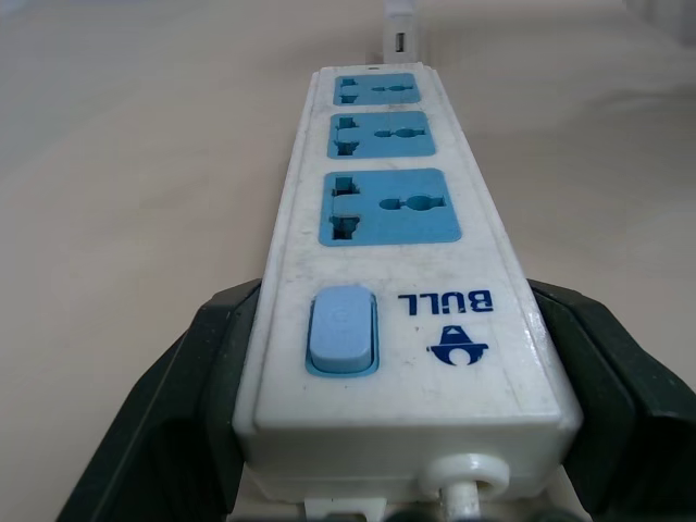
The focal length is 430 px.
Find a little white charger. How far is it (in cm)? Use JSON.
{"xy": [397, 33], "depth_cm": 24.6}
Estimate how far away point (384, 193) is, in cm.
11.2
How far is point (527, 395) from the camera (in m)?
0.07
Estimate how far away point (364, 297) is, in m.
0.08
